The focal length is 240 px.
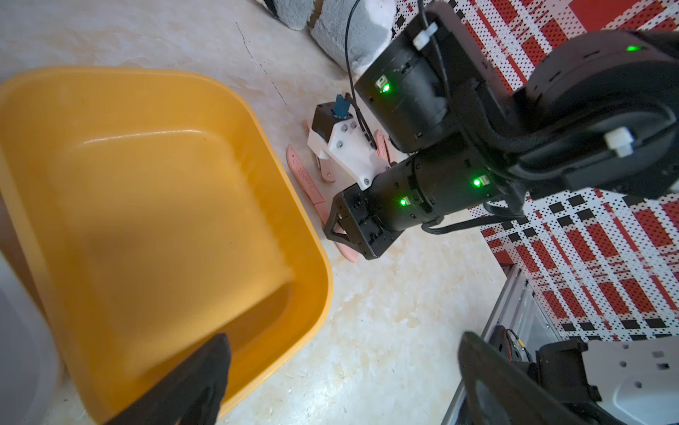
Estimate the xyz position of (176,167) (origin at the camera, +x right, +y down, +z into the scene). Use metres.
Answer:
(-0.165, -0.040, 0.238)

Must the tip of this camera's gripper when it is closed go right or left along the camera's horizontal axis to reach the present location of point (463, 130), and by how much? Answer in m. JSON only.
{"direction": "right", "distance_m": 0.073}

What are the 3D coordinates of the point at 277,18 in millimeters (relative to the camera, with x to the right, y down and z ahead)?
(-113, -314, 416)

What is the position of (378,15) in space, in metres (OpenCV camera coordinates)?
(0.060, -0.294, 0.385)

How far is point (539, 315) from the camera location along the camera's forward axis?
539mm

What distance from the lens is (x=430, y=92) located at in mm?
143

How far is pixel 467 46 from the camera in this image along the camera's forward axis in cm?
12.8

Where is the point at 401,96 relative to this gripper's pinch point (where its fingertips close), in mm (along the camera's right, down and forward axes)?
(36, -115, 50)

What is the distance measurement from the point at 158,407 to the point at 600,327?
30.32 inches

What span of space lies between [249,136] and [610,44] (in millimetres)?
263

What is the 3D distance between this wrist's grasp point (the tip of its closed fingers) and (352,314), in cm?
20.2

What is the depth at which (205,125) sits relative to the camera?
262 millimetres

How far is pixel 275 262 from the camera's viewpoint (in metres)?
0.258

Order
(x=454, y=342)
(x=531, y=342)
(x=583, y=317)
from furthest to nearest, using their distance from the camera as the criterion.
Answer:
(x=583, y=317), (x=531, y=342), (x=454, y=342)

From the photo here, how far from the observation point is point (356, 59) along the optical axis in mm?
410

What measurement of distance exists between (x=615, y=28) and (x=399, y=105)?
0.508 meters

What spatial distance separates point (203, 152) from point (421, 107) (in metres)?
0.229

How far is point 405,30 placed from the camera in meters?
0.132

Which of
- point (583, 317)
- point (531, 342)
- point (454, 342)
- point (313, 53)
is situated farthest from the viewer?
point (583, 317)

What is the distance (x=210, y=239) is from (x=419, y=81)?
21.9cm

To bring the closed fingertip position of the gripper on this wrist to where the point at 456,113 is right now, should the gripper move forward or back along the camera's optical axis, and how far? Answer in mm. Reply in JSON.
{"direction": "forward", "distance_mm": 46}

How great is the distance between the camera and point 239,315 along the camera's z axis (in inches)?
8.71

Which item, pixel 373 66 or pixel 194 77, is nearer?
pixel 373 66

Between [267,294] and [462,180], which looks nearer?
[462,180]

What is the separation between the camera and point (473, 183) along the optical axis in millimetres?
160

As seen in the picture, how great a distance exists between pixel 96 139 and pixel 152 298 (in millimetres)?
141

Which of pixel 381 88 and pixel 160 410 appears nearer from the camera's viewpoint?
pixel 160 410
